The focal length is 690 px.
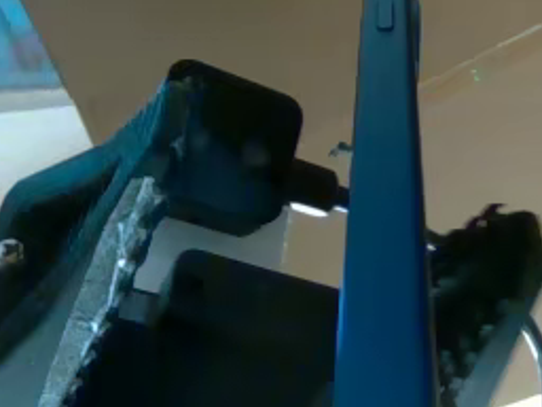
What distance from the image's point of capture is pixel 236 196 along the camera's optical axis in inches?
8.26

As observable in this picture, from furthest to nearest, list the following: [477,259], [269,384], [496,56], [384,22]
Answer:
[496,56]
[269,384]
[477,259]
[384,22]

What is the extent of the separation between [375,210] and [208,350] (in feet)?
0.310

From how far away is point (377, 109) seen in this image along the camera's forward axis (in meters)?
0.095

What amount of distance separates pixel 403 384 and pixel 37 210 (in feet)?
0.350

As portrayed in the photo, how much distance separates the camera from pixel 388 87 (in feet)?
0.321

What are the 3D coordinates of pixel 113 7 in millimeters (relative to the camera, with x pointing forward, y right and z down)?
(920, -196, -252)

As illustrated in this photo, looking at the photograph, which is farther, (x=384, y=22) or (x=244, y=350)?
(x=244, y=350)

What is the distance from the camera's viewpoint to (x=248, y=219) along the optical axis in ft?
0.693

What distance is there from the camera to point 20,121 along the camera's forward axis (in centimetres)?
184.1

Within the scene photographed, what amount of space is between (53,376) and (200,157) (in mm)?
95

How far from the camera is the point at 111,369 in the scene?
15.9 cm

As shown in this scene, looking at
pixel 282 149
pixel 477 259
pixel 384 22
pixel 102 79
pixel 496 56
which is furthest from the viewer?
pixel 102 79

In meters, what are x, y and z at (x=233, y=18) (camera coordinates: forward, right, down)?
(0.859, -0.042, -0.229)

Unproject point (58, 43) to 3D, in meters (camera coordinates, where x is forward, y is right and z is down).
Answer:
(0.967, -0.275, -0.214)

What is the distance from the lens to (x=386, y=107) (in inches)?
3.75

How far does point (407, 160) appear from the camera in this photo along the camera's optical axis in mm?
88

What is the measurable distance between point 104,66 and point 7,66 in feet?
2.119

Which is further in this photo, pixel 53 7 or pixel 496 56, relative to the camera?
pixel 53 7

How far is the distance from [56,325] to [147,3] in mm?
834

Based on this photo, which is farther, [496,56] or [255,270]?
[496,56]

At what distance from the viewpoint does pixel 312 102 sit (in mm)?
851

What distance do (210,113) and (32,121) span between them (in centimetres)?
177.3
